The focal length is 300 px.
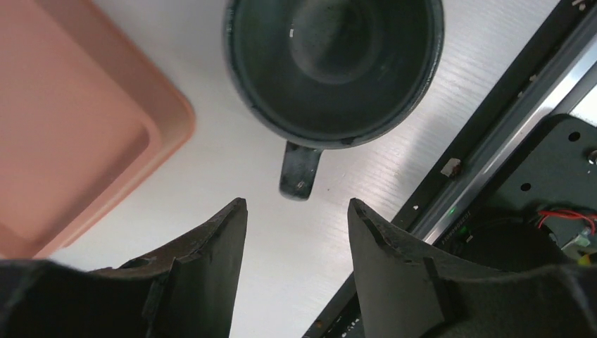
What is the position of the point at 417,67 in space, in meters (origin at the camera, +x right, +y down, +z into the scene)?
(0.046, -0.040, 0.119)

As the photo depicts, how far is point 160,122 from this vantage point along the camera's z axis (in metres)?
0.19

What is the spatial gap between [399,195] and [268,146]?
0.10 meters

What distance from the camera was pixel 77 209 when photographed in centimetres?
25.9

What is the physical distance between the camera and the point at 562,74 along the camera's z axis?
17.8cm

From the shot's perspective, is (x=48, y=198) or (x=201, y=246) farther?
(x=48, y=198)

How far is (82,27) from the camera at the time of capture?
0.598 ft

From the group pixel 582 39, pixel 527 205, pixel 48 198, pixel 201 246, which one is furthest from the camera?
pixel 48 198

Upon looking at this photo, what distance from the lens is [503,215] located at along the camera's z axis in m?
0.21

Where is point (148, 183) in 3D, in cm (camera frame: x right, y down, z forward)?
(-12.8, 1.2, 25.4)

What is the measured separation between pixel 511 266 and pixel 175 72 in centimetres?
24.3

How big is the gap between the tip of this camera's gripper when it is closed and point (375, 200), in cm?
10.3

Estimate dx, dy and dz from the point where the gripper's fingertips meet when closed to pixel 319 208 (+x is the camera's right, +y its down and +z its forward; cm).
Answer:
(1.6, 1.4, 9.3)

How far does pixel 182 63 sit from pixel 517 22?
0.21 m

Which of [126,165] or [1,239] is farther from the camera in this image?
[1,239]

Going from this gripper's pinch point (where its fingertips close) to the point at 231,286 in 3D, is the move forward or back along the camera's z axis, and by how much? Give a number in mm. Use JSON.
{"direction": "back", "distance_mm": 35}

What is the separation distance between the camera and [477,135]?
0.671ft

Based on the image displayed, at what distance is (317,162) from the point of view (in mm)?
148

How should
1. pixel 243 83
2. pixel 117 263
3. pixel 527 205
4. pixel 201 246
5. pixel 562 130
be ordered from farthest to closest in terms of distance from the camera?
pixel 117 263 → pixel 527 205 → pixel 562 130 → pixel 243 83 → pixel 201 246

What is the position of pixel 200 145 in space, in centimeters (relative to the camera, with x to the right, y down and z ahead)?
(-7.7, -1.8, 23.2)

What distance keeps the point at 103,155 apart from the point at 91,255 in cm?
13.6

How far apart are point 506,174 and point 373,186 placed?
0.09 meters

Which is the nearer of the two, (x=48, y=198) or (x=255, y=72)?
(x=255, y=72)

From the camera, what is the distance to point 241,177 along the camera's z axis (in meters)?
0.24

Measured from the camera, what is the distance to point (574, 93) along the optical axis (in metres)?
0.18

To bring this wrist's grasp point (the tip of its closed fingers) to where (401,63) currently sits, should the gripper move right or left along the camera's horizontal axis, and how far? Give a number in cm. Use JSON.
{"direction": "right", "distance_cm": 4.8}

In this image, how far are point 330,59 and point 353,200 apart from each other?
0.10 meters
